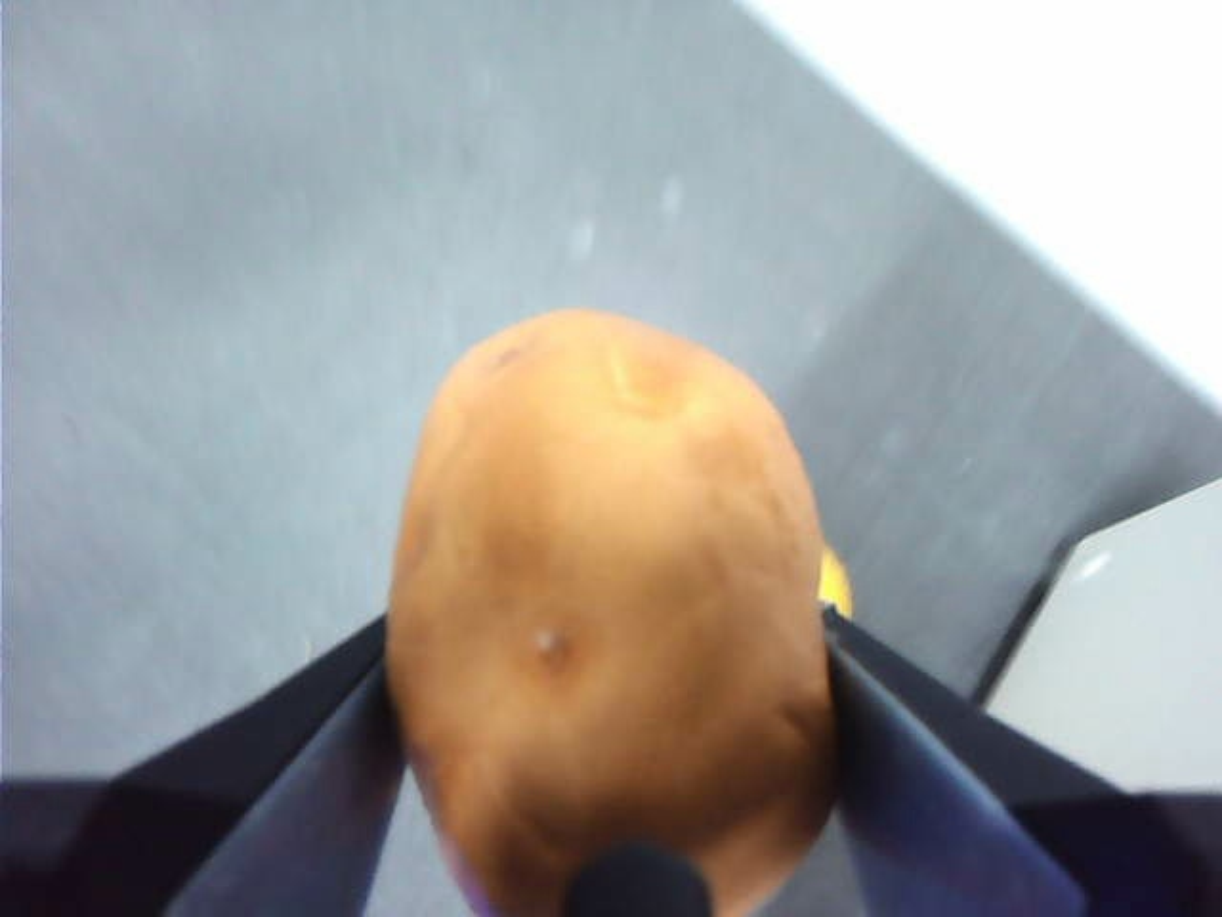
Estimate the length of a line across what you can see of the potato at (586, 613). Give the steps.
Physical span: about 5.0 cm
Opposite edges: (390, 613), (820, 613)
Span in the image = 820 - 390 = 430 px
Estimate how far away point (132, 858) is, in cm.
6.1
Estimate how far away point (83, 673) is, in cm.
31.7
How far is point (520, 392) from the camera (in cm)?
9.8
